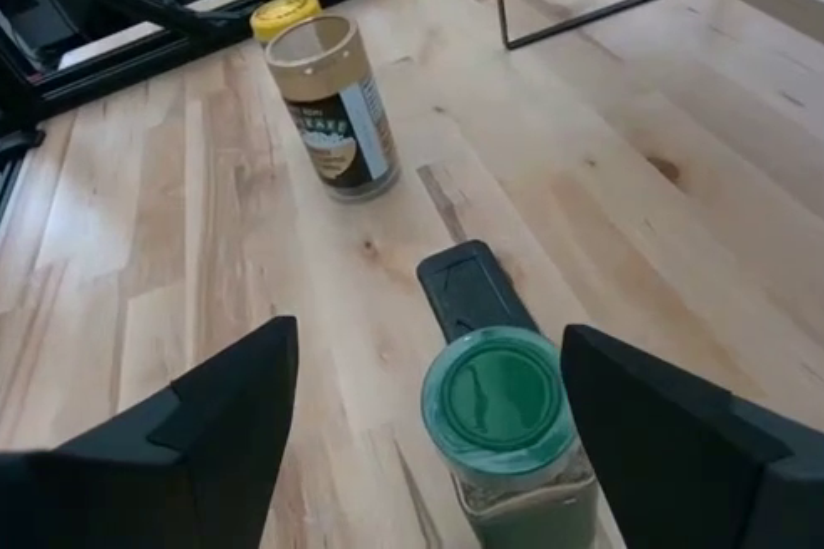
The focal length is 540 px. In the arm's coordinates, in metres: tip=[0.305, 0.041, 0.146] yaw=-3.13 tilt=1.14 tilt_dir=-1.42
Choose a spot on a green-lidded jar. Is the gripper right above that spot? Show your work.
Green-lidded jar: pixel (501, 420)
Where the gripper would land: (478, 445)
Error right in the picture ≈ 0.007 m
Error up in the picture ≈ 0.005 m
Picture right, in the arm's axes = (cos(yaw), sin(yaw)) = (cos(-3.13), sin(-3.13)) = (-1.000, -0.012)
Picture up, in the arm's axes = (-sin(yaw), cos(yaw)) = (0.012, -1.000)
Move = error right * picture right + error up * picture up = 0.007 * (-1.000, -0.012) + 0.005 * (0.012, -1.000) = (-0.007, -0.005) m
Target = tip + move = (0.305, 0.041) + (-0.007, -0.005) = (0.298, 0.036) m
Length of the move = sqrt((-0.007)^2 + (-0.005)^2) = 0.009 m
Lined up (within 0.02 m)? 0.009 < 0.02, so yes
